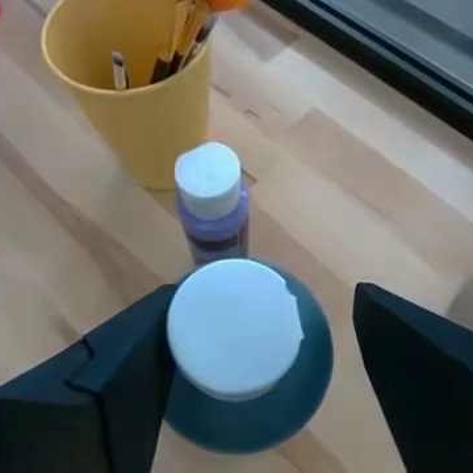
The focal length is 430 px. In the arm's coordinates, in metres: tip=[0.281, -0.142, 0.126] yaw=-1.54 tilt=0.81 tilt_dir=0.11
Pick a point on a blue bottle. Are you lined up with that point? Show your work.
Blue bottle: at (235, 344)
Spot straight below the gripper: (276, 308)
Error right in the picture ≈ -0.008 m
Error up in the picture ≈ -0.015 m
Picture right, in the arm's axes = (cos(yaw), sin(yaw)) = (cos(-1.54), sin(-1.54)) = (0.031, -1.000)
Picture up, in the arm's axes = (-sin(yaw), cos(yaw)) = (1.000, 0.031)
Move = error right × picture right + error up × picture up = -0.008 × (0.031, -1.000) + (-0.015) × (1.000, 0.031) = (-0.015, 0.008) m
Goal = tip + move = (0.281, -0.142) + (-0.015, 0.008) = (0.266, -0.134) m
Distance to move = √((-0.015)² + 0.008²) = 0.017 m
Lined up (within 0.02 m)? 0.017 < 0.02, so yes
